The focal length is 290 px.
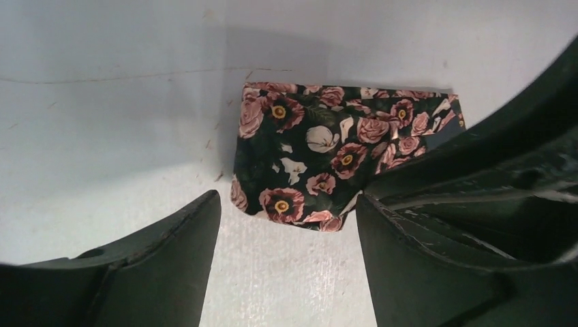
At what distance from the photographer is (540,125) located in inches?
4.88

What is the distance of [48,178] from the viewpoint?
5.40 inches

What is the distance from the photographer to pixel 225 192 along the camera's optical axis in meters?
0.185

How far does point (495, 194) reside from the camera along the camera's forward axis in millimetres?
114

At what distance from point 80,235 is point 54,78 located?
7.8cm

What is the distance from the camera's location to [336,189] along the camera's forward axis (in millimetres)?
161

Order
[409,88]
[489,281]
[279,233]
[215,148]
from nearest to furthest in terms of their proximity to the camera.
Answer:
[489,281] → [215,148] → [279,233] → [409,88]

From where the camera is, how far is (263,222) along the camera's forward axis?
0.206 m

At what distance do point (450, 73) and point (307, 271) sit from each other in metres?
0.214

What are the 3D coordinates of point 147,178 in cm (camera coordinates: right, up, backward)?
(-7.8, -0.8, -15.9)

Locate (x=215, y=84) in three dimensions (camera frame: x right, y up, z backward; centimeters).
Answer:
(-4.2, 4.4, -16.2)

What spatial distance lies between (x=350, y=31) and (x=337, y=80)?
0.033 m

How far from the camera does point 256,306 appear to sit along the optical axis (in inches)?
8.95

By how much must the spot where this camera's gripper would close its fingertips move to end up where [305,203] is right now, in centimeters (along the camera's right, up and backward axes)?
(1.0, -0.3, -0.6)

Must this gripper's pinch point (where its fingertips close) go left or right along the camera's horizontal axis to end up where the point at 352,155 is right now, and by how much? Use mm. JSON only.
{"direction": "right", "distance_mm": 35}

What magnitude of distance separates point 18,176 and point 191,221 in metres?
0.092

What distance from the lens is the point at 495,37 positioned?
27.8 centimetres

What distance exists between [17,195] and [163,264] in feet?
0.337

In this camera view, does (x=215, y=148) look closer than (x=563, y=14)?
Yes

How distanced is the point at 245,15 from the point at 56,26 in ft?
0.283

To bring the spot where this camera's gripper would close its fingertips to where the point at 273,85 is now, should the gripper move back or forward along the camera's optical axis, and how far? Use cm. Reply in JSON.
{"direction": "forward", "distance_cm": 2.9}

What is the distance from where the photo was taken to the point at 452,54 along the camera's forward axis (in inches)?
9.97

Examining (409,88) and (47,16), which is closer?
(47,16)

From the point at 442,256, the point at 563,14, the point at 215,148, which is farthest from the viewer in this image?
the point at 563,14

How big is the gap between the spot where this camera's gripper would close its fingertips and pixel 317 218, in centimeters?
2.4

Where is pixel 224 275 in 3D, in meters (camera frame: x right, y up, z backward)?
(-0.046, -0.078, -0.204)

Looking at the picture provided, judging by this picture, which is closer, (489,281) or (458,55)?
(489,281)
